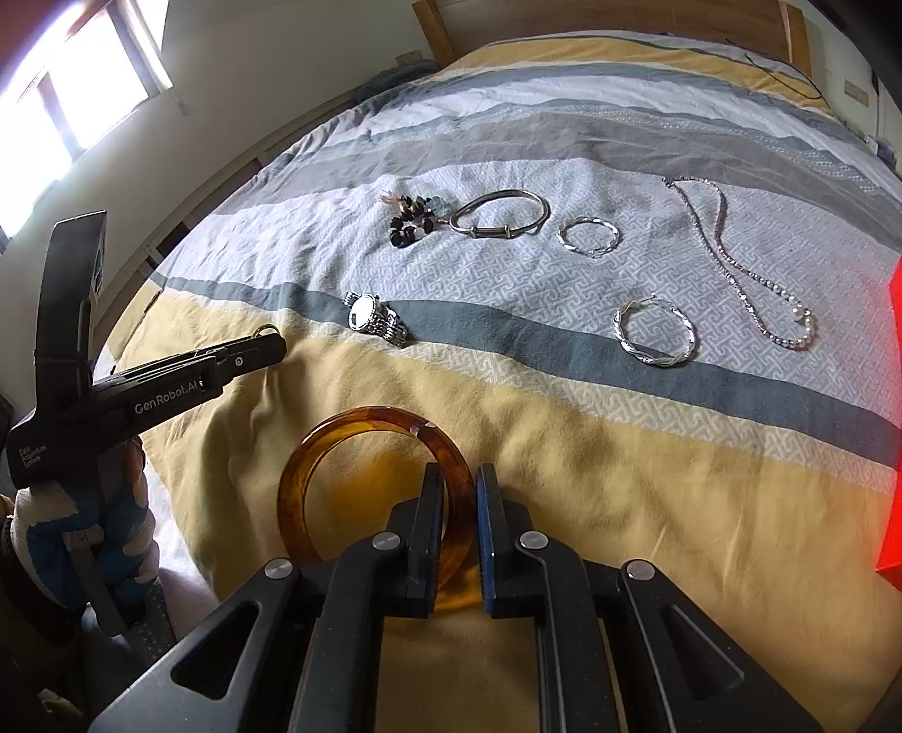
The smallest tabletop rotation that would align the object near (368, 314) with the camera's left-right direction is 51°.
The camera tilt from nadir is 40°.
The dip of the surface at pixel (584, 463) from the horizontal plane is 0°.
